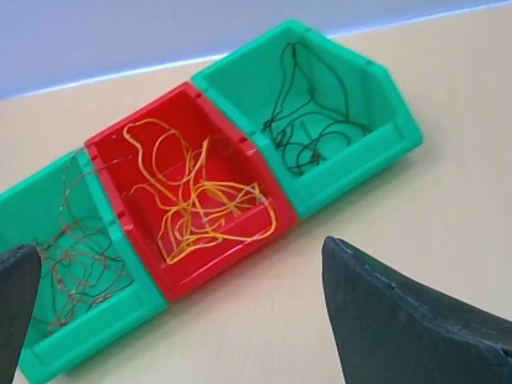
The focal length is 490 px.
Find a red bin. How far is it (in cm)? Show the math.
Position in the image: (225, 263)
Edge pixels: (121, 227), (254, 146)
Apparent span = √((254 − 121)² + (227 − 146)²) = 156 px
Real span ≈ 11.9 cm
Distance = focal length × real span / apparent span = 490 × 11.9 / 156 = 37.4 cm
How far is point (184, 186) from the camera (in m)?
0.484
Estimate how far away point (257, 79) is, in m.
0.498
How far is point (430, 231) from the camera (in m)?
0.361
